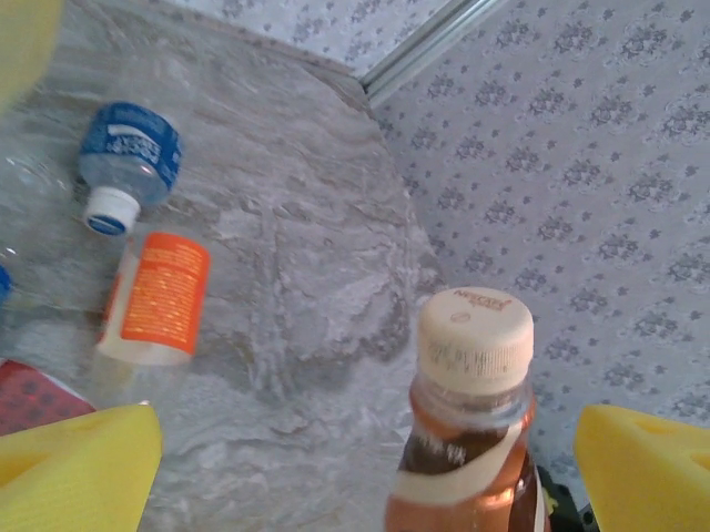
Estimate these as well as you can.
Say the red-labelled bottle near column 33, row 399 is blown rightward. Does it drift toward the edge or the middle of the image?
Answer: The middle.
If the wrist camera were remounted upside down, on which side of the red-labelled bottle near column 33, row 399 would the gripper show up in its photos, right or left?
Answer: Left.
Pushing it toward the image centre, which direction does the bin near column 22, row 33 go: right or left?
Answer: Right.
